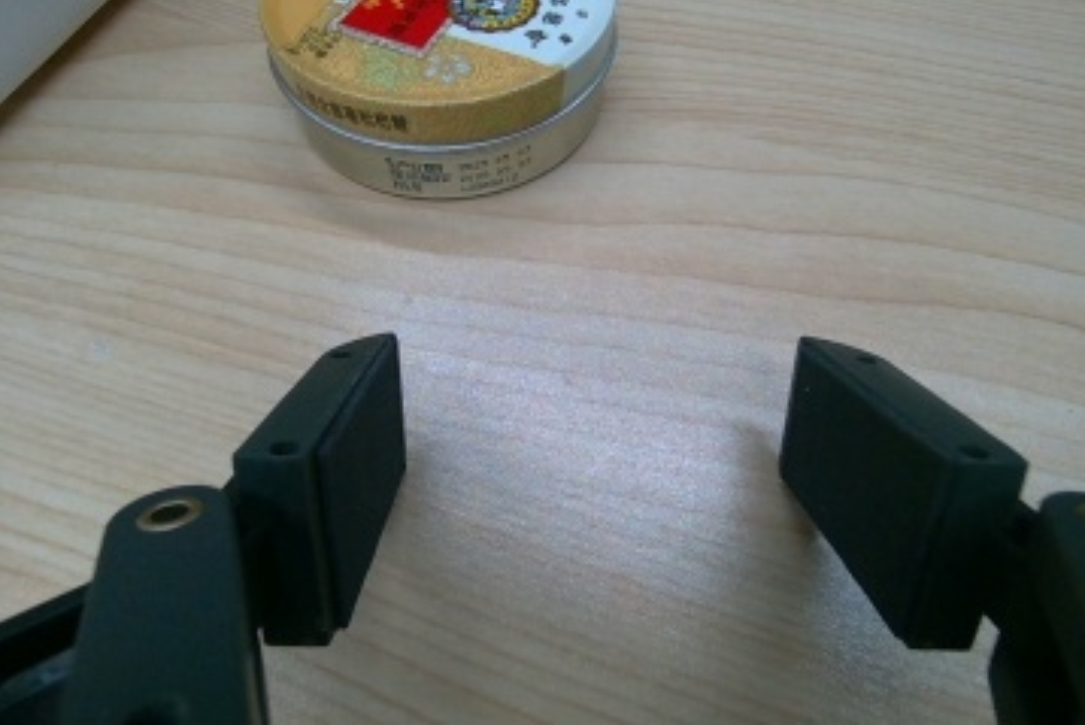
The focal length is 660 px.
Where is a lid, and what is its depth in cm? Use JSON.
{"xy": [416, 68], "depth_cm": 11.8}
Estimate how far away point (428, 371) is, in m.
0.116
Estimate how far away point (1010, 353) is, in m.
0.118
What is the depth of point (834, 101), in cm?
14.9
